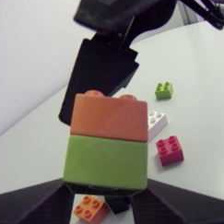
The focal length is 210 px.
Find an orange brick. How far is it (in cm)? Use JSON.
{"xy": [109, 116], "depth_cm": 8.9}
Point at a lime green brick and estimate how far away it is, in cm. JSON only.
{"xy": [106, 161], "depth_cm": 8.3}
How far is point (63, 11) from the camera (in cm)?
69.5
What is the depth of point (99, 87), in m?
0.143
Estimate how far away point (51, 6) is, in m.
0.659
